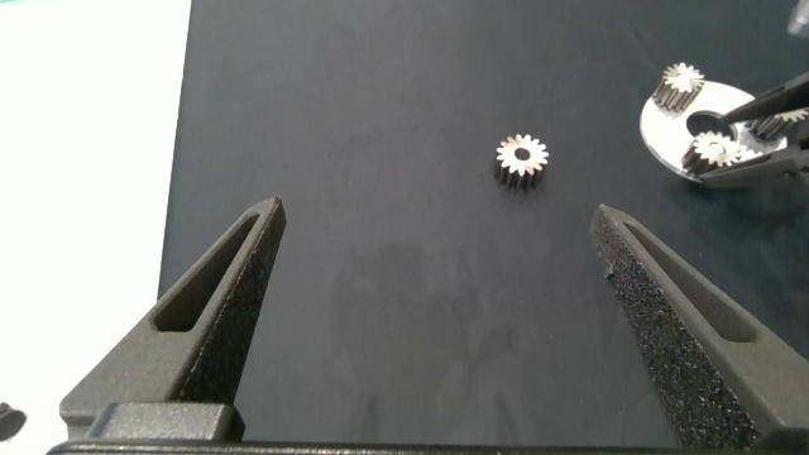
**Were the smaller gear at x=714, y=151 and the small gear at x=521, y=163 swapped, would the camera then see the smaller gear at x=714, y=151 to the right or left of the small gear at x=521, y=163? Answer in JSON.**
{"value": "left"}

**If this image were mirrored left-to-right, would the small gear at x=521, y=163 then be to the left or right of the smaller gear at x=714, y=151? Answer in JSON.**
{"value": "right"}

